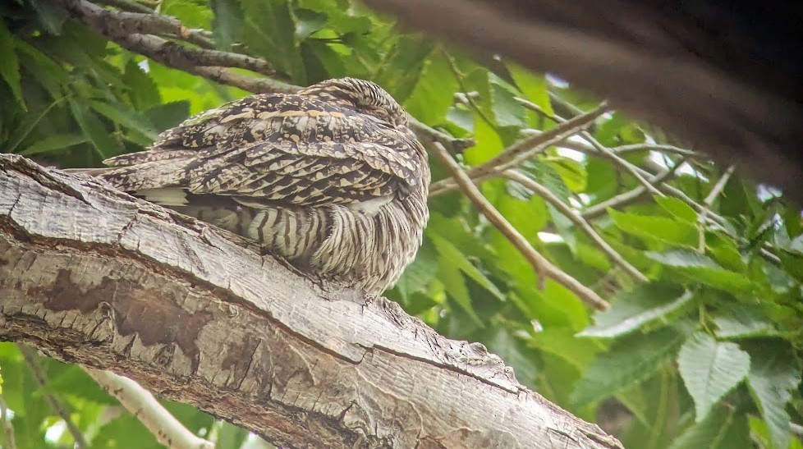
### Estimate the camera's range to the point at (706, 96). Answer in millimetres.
about 312 millimetres

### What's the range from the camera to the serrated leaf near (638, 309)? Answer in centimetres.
about 63.7 centimetres

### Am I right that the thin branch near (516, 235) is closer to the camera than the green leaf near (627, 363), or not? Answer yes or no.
no

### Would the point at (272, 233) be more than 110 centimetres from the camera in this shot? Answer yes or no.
no

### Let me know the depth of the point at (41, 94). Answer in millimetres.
about 687 millimetres

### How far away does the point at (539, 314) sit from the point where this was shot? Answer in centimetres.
about 77.8 centimetres

